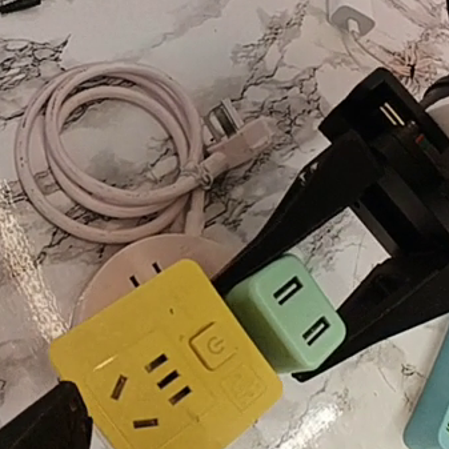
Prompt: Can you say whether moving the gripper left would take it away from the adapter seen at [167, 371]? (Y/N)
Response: N

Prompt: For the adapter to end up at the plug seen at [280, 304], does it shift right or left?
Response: right

